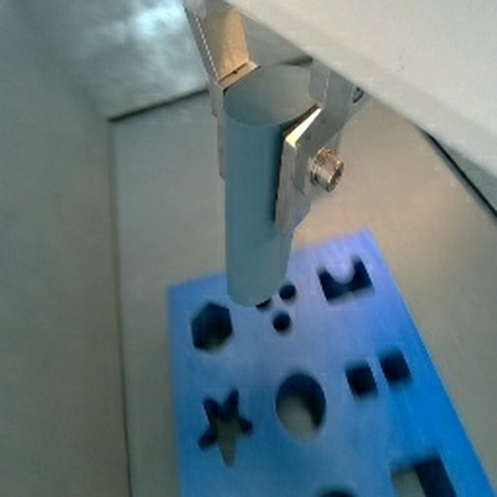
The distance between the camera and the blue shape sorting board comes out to 26.3 cm.
